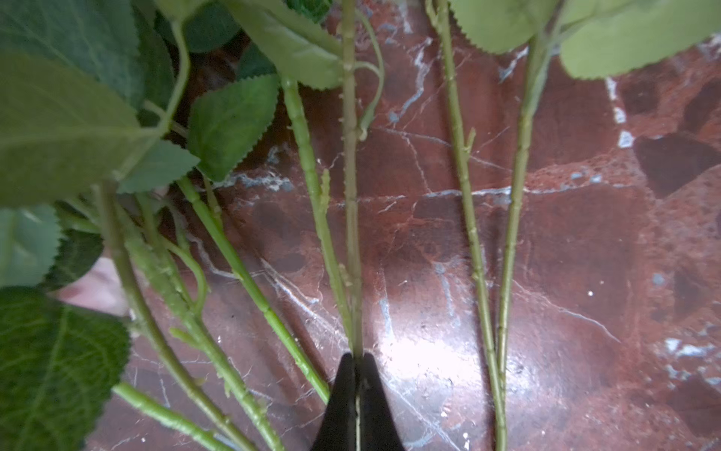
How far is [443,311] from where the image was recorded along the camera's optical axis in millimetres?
120

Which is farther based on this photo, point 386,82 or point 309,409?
point 309,409

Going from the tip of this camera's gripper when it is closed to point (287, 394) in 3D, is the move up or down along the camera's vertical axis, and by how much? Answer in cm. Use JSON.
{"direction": "down", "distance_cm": 3.4}

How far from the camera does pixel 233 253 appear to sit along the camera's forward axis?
117 millimetres

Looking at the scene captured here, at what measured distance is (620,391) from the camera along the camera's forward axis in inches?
4.67

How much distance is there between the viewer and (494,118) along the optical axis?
10.5 centimetres

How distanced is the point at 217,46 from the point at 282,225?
0.07 m

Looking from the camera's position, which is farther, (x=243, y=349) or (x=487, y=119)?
(x=243, y=349)

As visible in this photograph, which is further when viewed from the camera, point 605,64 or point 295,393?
point 295,393

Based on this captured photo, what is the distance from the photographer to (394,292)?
121mm

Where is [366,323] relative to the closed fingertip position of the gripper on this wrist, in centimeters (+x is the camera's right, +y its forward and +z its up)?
(0.4, 3.1, 0.5)

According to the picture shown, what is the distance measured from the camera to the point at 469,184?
0.361ft

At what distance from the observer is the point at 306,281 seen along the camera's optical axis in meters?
0.12

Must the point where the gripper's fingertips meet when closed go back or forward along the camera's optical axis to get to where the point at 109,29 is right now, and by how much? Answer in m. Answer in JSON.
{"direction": "back", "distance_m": 0.029}

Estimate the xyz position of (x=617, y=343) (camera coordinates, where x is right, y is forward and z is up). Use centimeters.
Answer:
(11.8, 11.5, -5.1)

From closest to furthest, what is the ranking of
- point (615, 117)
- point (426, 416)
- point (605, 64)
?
point (605, 64)
point (615, 117)
point (426, 416)

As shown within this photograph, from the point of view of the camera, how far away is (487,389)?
0.409ft

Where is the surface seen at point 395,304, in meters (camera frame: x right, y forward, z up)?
(0.018, 0.122, -0.036)

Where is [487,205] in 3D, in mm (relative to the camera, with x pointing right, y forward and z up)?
(56, 111, 8)

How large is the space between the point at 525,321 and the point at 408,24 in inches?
5.22

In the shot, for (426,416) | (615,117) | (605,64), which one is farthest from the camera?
(426,416)

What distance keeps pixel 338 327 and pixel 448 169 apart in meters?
0.09

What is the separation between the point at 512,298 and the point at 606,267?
0.04 metres

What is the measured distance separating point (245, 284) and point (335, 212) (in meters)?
0.05

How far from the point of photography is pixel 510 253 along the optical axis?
113 mm

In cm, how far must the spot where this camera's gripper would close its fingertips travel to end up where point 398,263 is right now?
4.6

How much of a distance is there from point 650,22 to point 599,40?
1.1 centimetres
